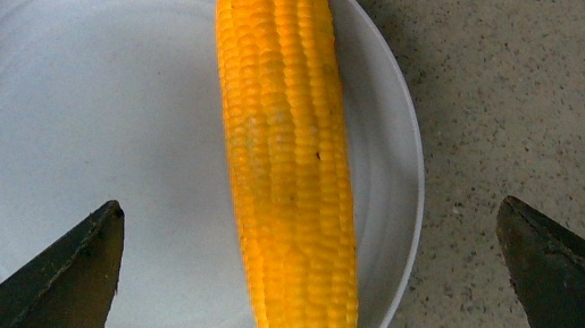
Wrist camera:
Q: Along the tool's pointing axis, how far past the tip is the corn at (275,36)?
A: around 9.1 centimeters
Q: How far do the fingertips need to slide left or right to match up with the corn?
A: left: 0.7 centimeters
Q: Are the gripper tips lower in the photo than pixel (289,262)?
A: no
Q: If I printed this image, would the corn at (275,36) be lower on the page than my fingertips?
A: no
